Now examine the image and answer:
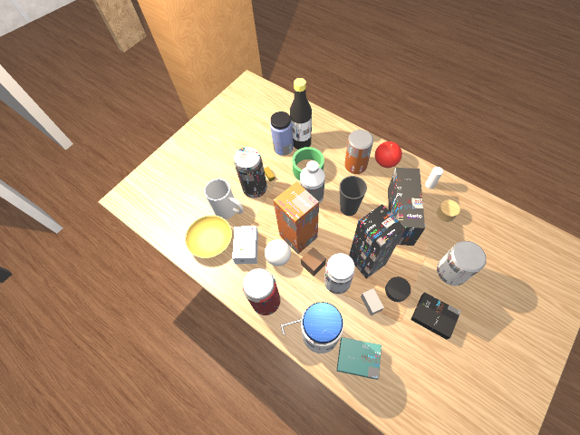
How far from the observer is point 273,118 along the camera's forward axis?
0.961 metres

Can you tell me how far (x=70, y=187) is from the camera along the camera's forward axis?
2.112 m

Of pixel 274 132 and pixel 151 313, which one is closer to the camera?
pixel 274 132

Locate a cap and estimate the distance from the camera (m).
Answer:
[398,289], 0.830 m

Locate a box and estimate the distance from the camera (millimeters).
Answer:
(407, 203), 845 millimeters

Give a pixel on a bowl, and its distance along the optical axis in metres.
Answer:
(207, 236), 0.944 metres

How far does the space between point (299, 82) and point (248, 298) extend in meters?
0.542

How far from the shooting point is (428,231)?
36.32 inches

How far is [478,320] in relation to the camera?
81.2 cm

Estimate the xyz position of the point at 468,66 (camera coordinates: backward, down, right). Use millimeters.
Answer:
(-2413, -1041, 1228)

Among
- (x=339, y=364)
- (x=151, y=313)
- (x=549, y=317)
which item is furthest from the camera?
(x=151, y=313)

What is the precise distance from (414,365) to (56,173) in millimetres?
2291

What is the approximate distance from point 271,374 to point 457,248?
3.658ft

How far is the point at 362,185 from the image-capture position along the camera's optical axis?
88.5 cm

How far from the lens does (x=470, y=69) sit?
7.873 feet

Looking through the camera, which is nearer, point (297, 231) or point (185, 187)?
point (297, 231)

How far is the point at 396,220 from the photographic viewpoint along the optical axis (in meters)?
0.705

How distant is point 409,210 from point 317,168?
0.793 ft

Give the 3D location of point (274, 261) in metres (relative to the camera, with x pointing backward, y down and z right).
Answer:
(-0.852, 0.107, -0.039)

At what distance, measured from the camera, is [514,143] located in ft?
6.866
